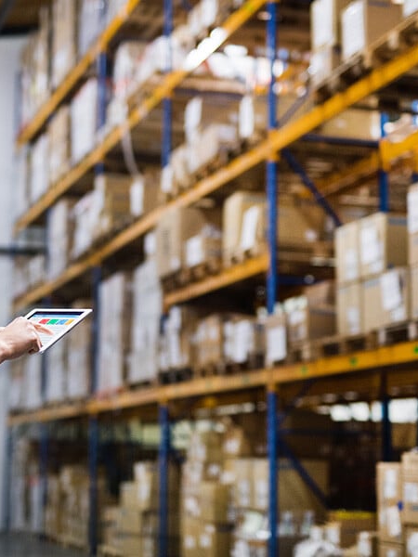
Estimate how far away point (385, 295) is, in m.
5.984
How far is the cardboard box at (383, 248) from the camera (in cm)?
620.3
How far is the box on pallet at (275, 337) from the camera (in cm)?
730.5
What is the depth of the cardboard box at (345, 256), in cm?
656.2
